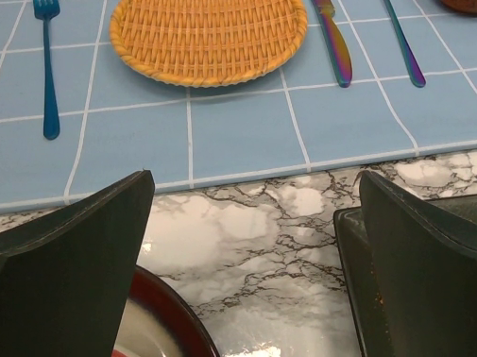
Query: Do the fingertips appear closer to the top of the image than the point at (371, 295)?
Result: Yes.
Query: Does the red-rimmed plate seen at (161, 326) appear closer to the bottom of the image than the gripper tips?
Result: Yes.
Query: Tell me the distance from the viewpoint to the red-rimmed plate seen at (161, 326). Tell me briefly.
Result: Roughly 19.3 cm.
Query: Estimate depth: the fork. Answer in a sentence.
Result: That's 36.7 cm.
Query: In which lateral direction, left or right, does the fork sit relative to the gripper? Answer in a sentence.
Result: I'm going with left.
